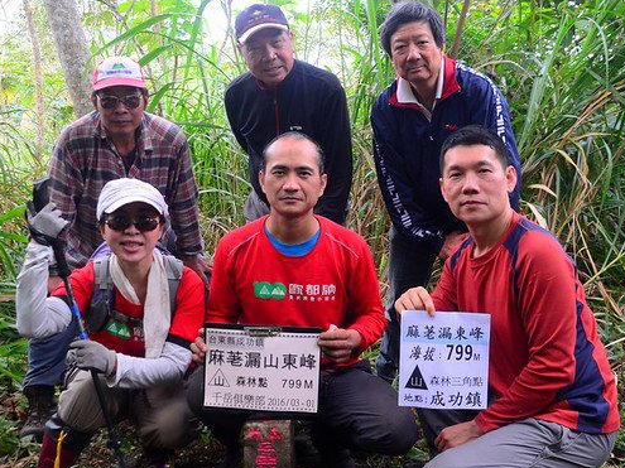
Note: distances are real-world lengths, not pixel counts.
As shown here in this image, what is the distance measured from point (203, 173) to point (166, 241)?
141 cm

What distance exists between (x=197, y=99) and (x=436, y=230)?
226 centimetres

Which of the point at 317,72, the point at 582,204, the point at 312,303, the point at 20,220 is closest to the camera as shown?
the point at 312,303

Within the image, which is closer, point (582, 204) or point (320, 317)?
point (320, 317)

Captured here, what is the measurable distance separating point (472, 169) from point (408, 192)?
0.77 meters

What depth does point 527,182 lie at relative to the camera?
3545 millimetres

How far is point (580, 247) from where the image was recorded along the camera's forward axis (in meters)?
3.40

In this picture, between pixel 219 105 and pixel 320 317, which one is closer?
pixel 320 317

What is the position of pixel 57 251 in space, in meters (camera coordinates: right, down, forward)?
(-0.83, 0.06, 2.05)

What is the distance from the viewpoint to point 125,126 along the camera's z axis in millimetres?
2572

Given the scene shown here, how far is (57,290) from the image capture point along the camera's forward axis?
2163mm

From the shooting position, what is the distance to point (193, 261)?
287 centimetres

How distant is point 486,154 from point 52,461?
177 centimetres

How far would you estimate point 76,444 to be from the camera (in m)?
2.17

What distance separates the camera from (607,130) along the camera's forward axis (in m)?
3.58

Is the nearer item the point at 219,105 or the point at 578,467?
the point at 578,467

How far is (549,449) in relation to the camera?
1911mm

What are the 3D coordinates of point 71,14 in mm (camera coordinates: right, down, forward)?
(-1518, -1382, 3963)

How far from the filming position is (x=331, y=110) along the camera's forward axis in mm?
2839

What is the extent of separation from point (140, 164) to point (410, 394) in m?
1.45

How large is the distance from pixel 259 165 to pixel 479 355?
4.58ft

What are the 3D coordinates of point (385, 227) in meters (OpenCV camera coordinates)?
(0.42, -0.04, 3.70)

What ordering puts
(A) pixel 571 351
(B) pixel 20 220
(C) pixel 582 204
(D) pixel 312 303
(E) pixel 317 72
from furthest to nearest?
(B) pixel 20 220 → (C) pixel 582 204 → (E) pixel 317 72 → (D) pixel 312 303 → (A) pixel 571 351
